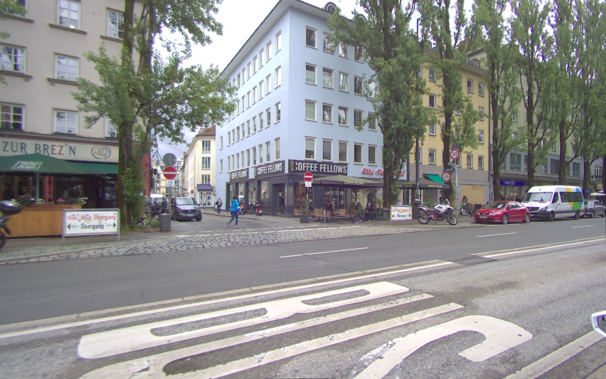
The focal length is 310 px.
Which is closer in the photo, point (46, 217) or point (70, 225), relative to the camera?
point (70, 225)

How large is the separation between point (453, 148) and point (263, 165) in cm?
1560

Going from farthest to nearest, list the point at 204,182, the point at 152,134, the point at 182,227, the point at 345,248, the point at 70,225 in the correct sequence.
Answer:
the point at 204,182 > the point at 152,134 > the point at 182,227 > the point at 70,225 > the point at 345,248

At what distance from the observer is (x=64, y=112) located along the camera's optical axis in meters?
17.5

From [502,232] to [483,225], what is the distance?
160 inches

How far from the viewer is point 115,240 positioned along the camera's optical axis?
33.6 ft

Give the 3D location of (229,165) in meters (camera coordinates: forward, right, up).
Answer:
(37.25, -9.06, 3.01)

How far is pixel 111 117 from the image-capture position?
1081 centimetres

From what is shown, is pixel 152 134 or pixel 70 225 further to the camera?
pixel 152 134

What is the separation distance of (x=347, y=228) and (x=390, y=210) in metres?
3.57

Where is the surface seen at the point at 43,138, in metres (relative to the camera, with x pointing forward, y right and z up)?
(16.97, -14.28, 2.79)

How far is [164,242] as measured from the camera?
10.3m

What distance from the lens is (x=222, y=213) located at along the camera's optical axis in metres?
32.6

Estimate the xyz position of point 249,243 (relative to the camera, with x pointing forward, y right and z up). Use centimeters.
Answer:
(1059, -191, -170)

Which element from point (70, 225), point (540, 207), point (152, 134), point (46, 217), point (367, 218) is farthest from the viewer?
point (540, 207)

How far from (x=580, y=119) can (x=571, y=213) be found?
55.7ft

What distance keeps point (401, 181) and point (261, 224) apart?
13312mm

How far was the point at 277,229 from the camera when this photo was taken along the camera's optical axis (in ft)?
45.9

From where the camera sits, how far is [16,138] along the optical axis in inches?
646

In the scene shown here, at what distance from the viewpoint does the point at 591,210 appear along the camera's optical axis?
87.9 ft

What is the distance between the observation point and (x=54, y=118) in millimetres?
17267

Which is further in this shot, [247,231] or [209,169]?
[209,169]

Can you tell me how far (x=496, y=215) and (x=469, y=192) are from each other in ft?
62.1
